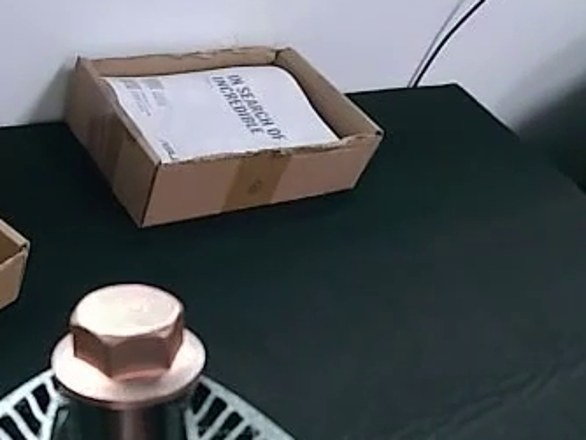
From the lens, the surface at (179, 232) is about 46.4 cm away.
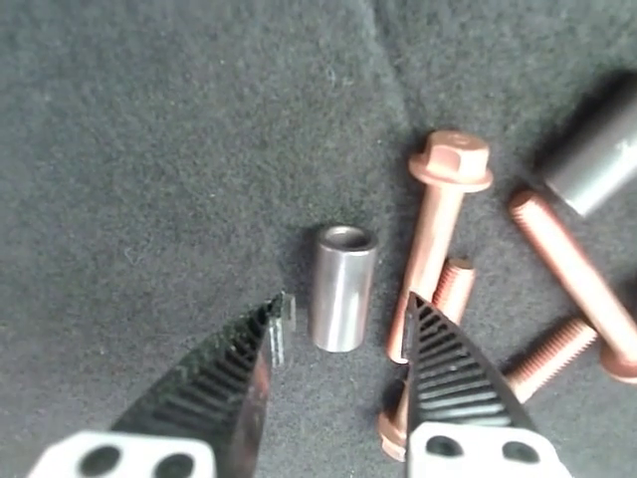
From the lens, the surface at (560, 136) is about 12.8 cm away.
